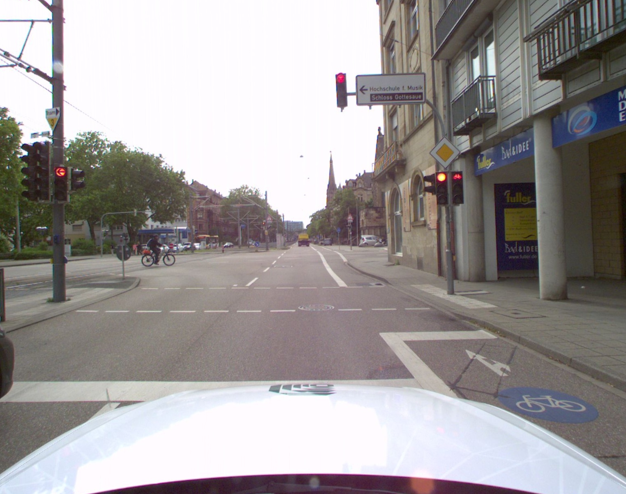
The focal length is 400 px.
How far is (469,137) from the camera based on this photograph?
1162 centimetres

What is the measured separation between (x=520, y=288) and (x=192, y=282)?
399 inches

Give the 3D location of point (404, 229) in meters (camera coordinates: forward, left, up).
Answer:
(18.25, -4.12, 0.81)

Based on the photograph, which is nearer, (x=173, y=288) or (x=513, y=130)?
(x=513, y=130)

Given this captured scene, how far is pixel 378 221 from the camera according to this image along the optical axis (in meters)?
72.3

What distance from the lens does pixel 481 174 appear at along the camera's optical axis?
12273 millimetres

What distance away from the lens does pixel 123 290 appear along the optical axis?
1127 cm

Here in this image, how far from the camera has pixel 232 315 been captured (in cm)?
764

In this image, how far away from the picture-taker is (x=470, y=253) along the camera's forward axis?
486 inches

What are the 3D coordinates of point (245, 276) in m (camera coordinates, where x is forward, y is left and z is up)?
(16.21, 2.85, -1.20)

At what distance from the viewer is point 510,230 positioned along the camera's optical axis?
41.1ft

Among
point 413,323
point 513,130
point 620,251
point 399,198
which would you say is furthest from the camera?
point 399,198

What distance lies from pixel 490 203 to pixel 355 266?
9.42 meters

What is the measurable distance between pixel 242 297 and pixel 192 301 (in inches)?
52.5

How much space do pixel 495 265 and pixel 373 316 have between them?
6687 mm

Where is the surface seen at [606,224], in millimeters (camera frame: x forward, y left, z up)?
(11973, -8518, 670)

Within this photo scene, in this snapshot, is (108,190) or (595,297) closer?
(595,297)

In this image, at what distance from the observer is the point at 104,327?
6.59 m

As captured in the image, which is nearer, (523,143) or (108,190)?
(523,143)

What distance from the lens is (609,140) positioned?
11.7 metres

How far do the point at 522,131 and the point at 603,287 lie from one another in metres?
4.28

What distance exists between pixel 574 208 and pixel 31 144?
49.5ft

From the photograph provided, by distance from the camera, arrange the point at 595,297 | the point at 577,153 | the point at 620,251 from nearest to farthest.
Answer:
the point at 595,297
the point at 620,251
the point at 577,153
